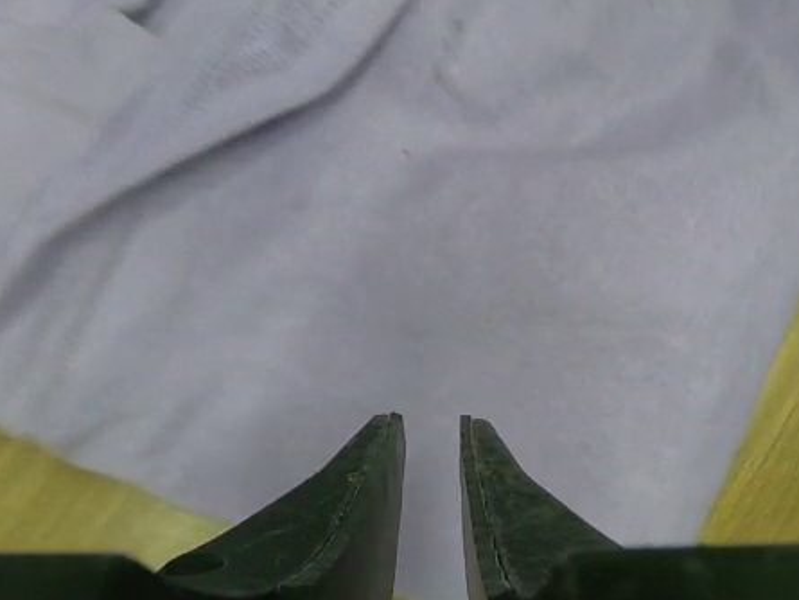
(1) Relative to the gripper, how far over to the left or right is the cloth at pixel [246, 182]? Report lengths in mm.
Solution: left: 52 mm
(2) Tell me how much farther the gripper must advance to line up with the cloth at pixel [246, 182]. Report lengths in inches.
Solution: ~3.0 in
